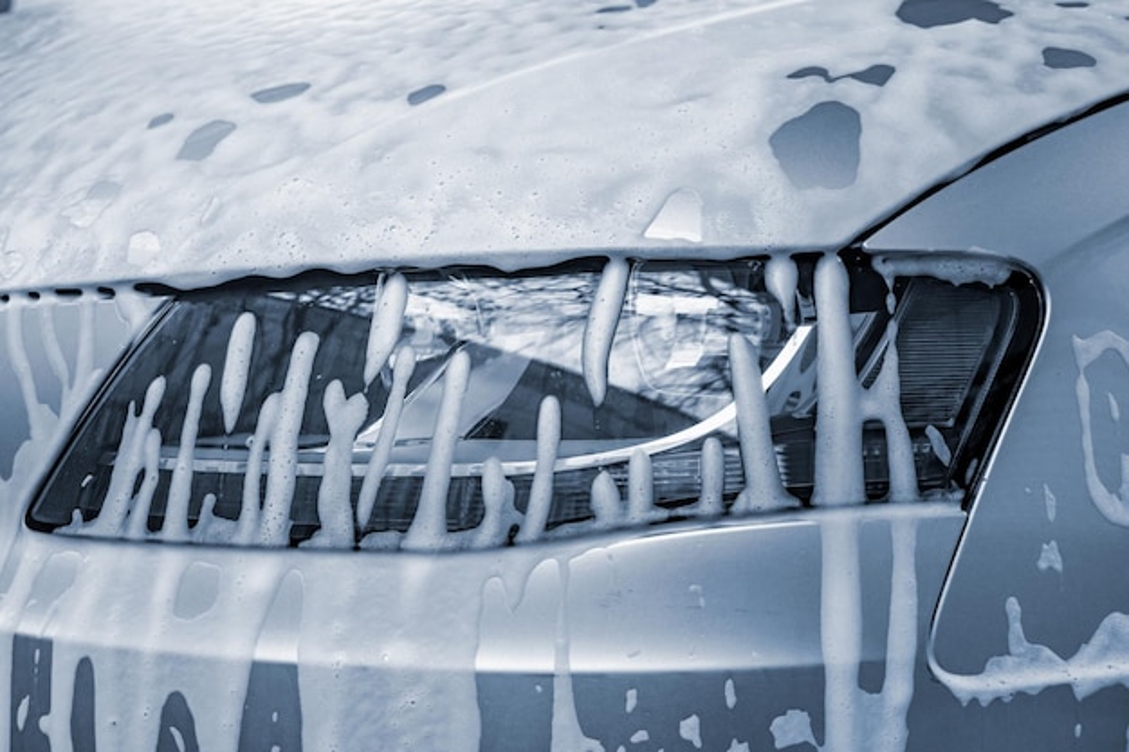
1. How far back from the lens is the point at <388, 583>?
110.5 cm
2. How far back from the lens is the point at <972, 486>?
109.8 cm
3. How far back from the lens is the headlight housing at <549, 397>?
111.9 cm
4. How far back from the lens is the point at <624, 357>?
111.6 cm
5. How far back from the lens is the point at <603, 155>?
115.3 cm
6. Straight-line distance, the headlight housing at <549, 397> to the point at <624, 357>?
5.3 cm
